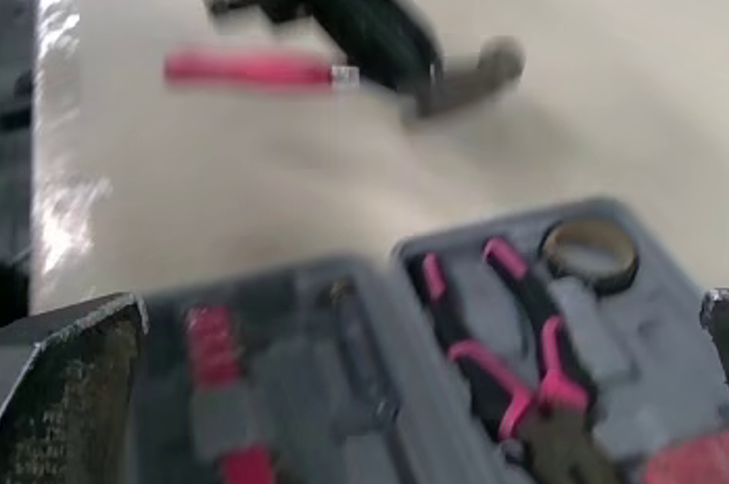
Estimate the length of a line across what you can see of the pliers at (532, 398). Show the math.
Physical size: about 4.5 cm
Edge pixels: (483, 422), (585, 373)
Apparent size = sqrt((585 - 483)^2 + (422 - 373)^2) = 113 px
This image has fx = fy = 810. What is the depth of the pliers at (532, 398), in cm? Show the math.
Distance = focal length * physical size / apparent size = 810 * 4.5 / 113 = 32.3 cm
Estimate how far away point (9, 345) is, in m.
0.073
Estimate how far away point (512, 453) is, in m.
0.288
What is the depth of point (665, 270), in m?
0.347
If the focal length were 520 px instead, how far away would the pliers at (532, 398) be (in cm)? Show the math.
Distance = focal length * physical size / apparent size = 520 * 4.5 / 113 = 20.7 cm
